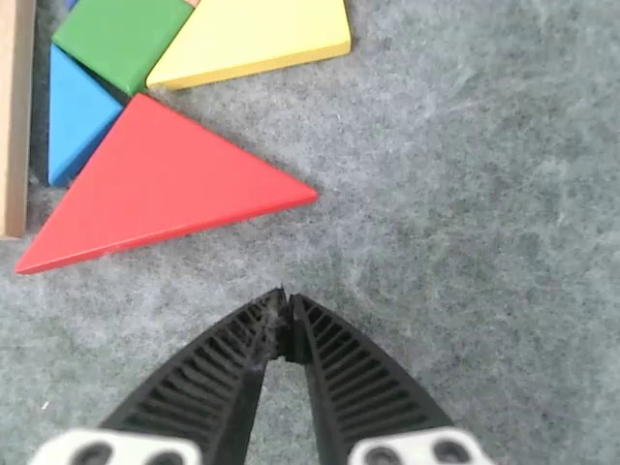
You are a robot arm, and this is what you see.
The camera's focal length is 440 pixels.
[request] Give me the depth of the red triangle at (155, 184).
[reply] 13.6 cm
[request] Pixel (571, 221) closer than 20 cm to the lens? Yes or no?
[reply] yes
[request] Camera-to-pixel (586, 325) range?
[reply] 12.6 cm
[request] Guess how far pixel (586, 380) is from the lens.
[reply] 12.5 cm
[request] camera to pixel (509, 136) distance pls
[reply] 13.3 cm
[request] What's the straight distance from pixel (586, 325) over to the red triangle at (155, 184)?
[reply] 13.4 cm
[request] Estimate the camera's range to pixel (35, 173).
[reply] 15.0 cm
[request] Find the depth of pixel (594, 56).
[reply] 13.2 cm
